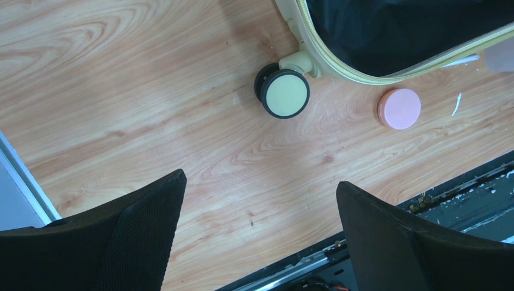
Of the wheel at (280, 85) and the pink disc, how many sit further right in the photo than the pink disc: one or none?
None.

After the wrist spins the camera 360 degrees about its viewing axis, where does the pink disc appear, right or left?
Right.

